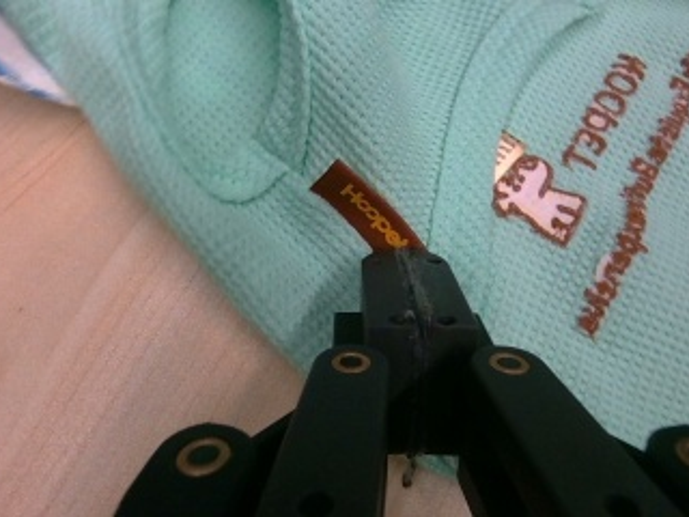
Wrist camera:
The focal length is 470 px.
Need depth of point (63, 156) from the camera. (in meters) 0.123 m
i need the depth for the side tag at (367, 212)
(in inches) 3.8 in
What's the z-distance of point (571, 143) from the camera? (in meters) 0.115 m
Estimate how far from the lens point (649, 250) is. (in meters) 0.104 m
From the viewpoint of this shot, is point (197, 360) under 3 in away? No
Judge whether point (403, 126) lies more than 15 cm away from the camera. No
